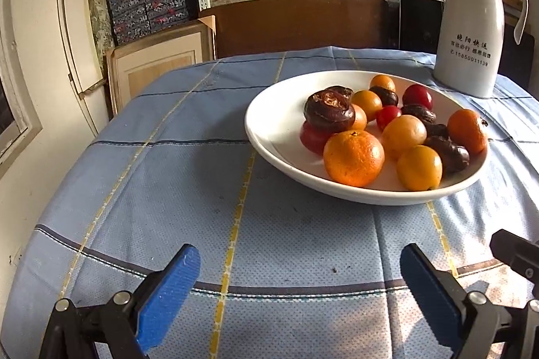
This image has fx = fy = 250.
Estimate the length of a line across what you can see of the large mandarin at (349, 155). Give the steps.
Real span ~ 4.6 cm
Edges: (323, 149), (383, 164)
Apparent span = sqrt((383 - 323)**2 + (164 - 149)**2) = 62 px
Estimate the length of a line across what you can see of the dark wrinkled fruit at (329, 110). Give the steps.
Real span ~ 3.9 cm
Edges: (305, 118), (352, 104)
Apparent span = sqrt((352 - 305)**2 + (118 - 104)**2) = 49 px
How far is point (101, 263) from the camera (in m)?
0.149
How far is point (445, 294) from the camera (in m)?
0.068
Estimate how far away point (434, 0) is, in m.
0.782
